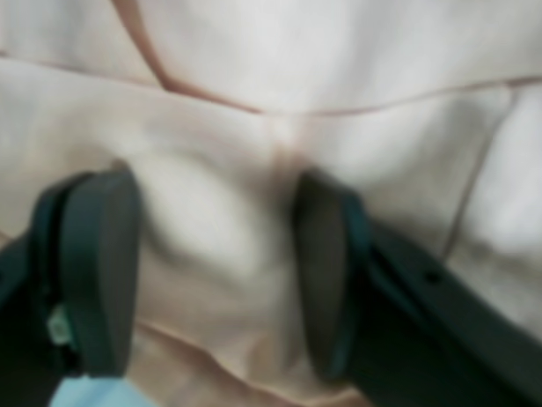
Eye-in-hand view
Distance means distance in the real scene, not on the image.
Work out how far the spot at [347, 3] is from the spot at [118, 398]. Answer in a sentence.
In the real scene, the spot at [347, 3] and the spot at [118, 398] are separated by 13.1cm, point to point.

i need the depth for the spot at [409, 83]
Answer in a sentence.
In camera coordinates, the spot at [409, 83] has a depth of 10.8cm.

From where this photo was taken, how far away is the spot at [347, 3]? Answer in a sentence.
Seen from the camera, the spot at [347, 3] lies at a depth of 10.8cm.

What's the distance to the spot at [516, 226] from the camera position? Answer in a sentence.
In camera coordinates, the spot at [516, 226] has a depth of 10.2cm.

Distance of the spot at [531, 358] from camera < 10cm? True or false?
true

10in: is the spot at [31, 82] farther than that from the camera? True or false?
false

